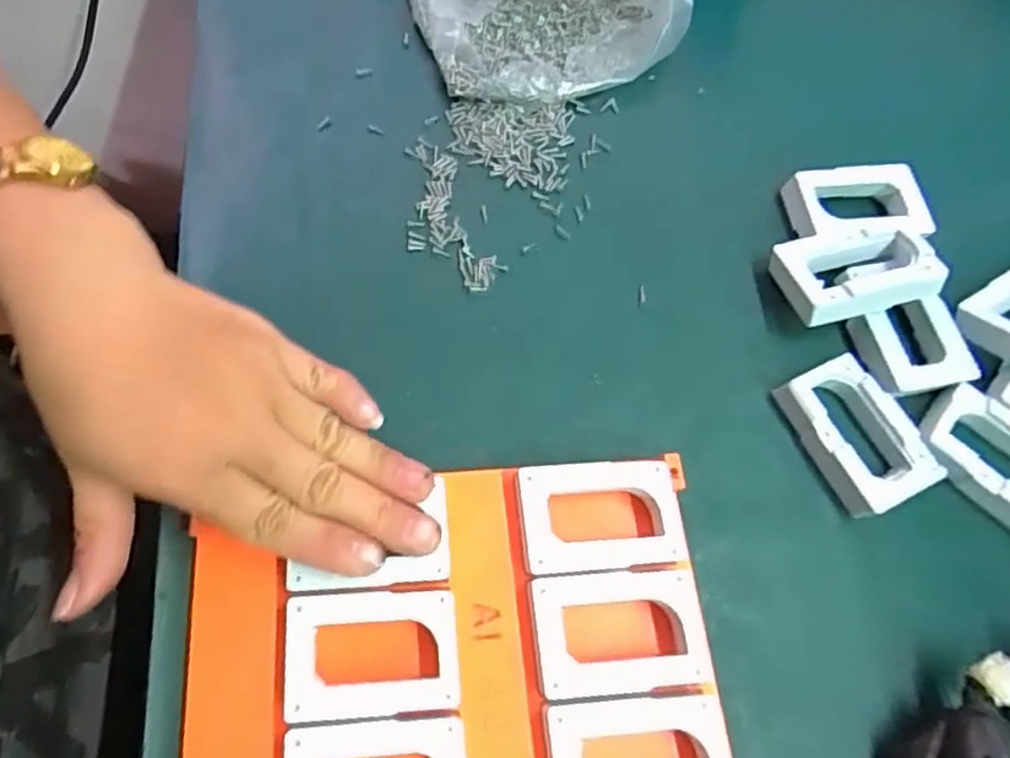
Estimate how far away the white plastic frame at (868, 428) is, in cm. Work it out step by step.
Edges: (813, 369), (903, 504)
Real size ≈ 6.9 cm
Size in the image = sqrt((903 - 813)^2 + (504 - 369)^2) = 162 px
Focal length ≈ 690 px
Distance from the camera = focal length * real size / size in the image = 690 * 6.9 / 162 = 29.4 cm
